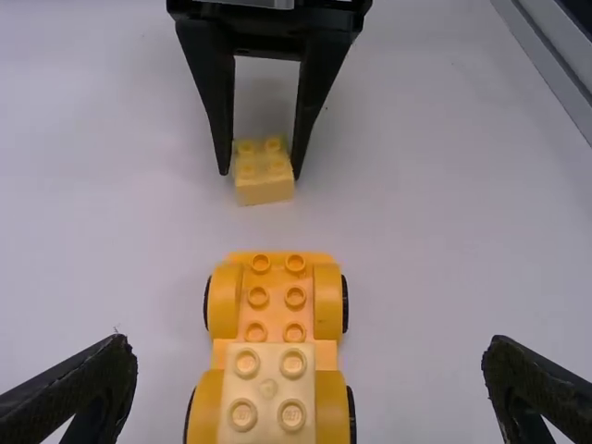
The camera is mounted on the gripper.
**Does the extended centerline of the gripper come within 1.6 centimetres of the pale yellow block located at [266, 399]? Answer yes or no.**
no

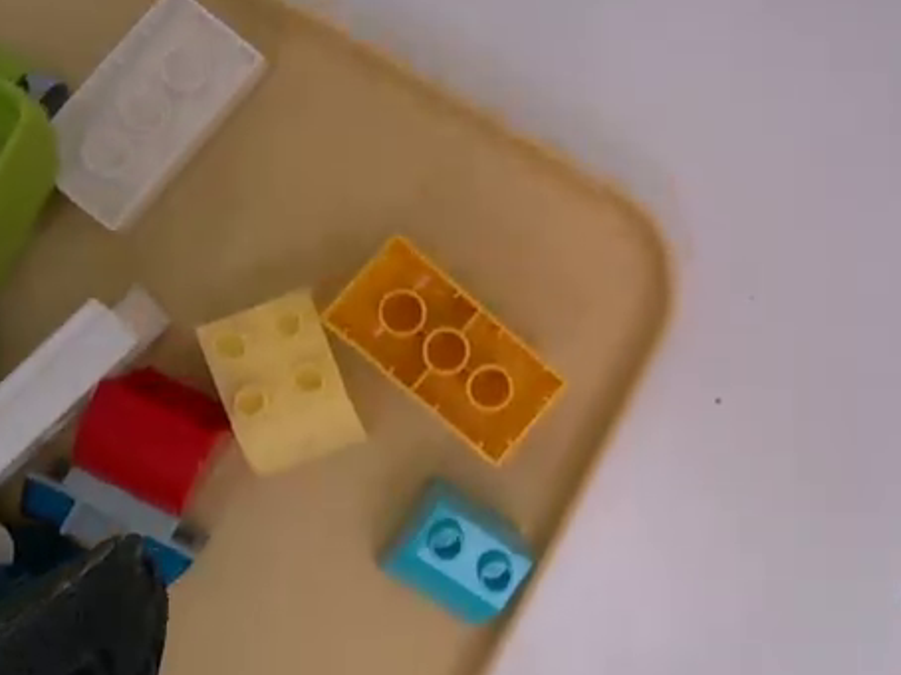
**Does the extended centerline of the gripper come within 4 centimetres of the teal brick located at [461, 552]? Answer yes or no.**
no

